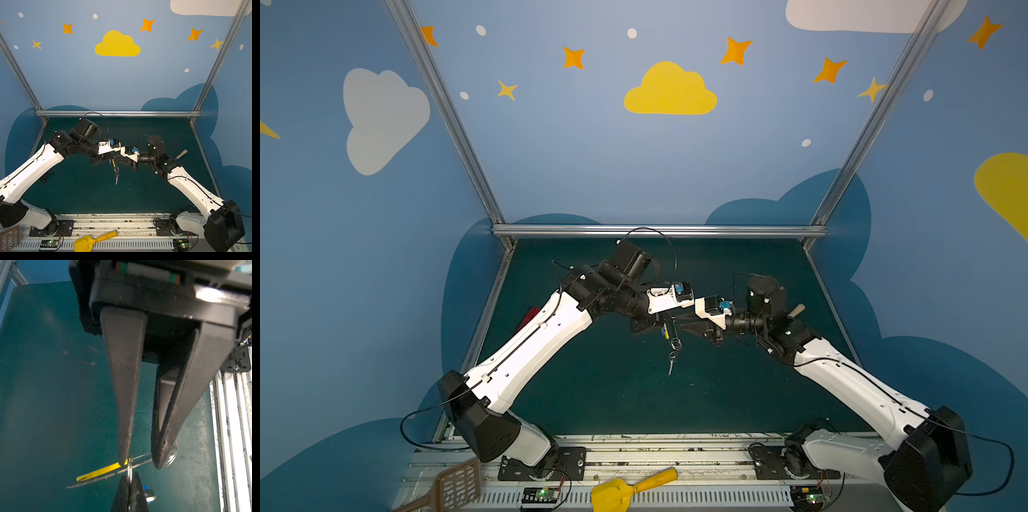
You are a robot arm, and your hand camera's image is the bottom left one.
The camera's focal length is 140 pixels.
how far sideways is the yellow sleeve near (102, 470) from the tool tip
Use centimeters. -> 6.5 cm left
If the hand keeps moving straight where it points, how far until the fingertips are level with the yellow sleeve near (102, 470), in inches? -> 6.6 in
